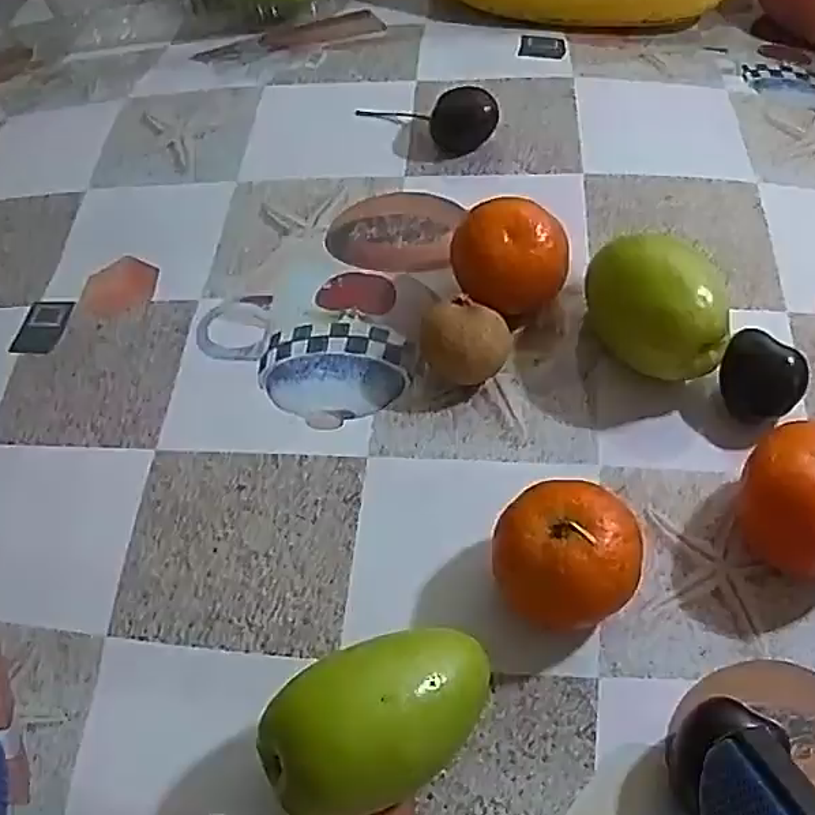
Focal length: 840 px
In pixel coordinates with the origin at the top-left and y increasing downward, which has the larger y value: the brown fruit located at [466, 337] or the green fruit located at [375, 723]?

The green fruit.

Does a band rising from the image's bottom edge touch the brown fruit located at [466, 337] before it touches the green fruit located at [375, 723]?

No.

